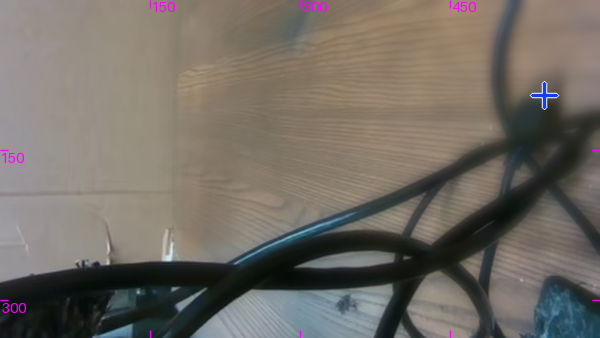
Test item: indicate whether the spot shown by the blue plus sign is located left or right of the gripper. right
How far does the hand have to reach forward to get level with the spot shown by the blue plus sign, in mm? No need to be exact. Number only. 136
